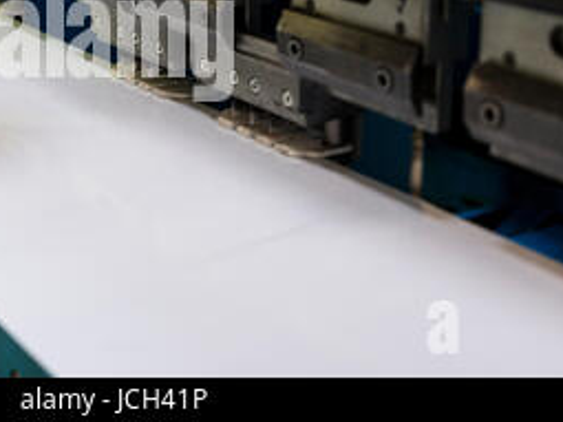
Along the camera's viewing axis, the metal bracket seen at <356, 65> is 1.21 m out.
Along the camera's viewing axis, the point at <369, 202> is 1.21 m out.
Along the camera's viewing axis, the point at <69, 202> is 1.22 m out.
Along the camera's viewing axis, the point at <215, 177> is 1.26 m out.
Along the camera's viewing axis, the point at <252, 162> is 1.28 m out.
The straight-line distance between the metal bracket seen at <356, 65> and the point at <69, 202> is 0.24 m.
